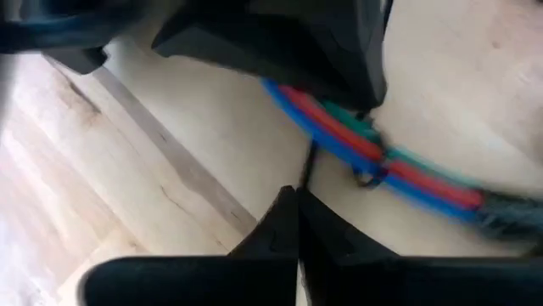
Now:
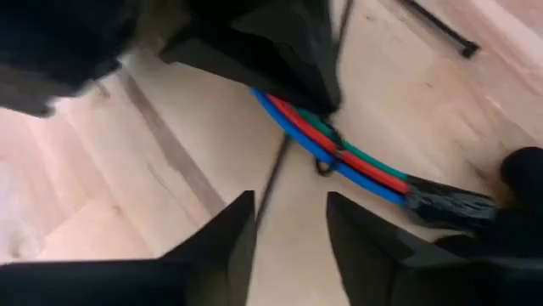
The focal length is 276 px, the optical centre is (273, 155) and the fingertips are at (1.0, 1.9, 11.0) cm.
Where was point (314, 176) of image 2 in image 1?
[353, 190]
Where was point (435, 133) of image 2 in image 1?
[509, 104]
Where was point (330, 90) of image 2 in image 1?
[374, 80]
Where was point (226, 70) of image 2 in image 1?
[237, 62]
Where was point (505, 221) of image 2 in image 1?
out of view
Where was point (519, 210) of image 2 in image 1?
out of view
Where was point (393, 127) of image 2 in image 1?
[453, 106]
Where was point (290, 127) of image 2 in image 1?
[318, 131]
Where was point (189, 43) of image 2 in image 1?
[188, 33]
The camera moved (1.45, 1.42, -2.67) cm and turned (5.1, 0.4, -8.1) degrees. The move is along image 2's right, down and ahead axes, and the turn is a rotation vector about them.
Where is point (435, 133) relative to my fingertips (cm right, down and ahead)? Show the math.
Same point in image 1: (509, 104)
Lens distortion: small
Corrected for the turn = (509, 104) rotated by (-5.1, -0.4, 8.1) degrees = (507, 162)
Disparity in x = 507 − 435 = 72 px
Pixels from centre = 507 − 273 = 234 px
Depth = (focal length × move right − pixels from centre × move ahead) ÷ disparity = (276 × 1.45 − 234 × (-2.67)) ÷ 72 = (400.2 − (-624.78)) ÷ 72 = 1024.98 ÷ 72 = 14.2 cm
Right of the camera = (x − centre x) × depth ÷ focal length = (435 − 273) × 14.2 ÷ 276 = 8.3 cm
Down from the camera = (y − centre y) × depth ÷ focal length = (133 − 155) × 14.2 ÷ 276 = -1.1 cm
From the fingertips = (right, down, depth) − fingertips = (8.3, -1.1, 14.2) − (1.0, 1.9, 11.0) = (7.3, -3.0, 3.2) cm
Between the fingers? no
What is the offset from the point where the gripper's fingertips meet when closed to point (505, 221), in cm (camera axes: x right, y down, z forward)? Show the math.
Same point in image 1: out of view, so can't triangulate
Depth ≈ 11.8 cm
Right of the camera ≈ 10.1 cm
Down from the camera ≈ 2.8 cm
From the fingertips = (right, down, depth) − fingertips = (10.1, 2.8, 11.8) − (1.0, 1.9, 11.0) = (9.1, 0.9, 0.8) cm
Between the fingers? no
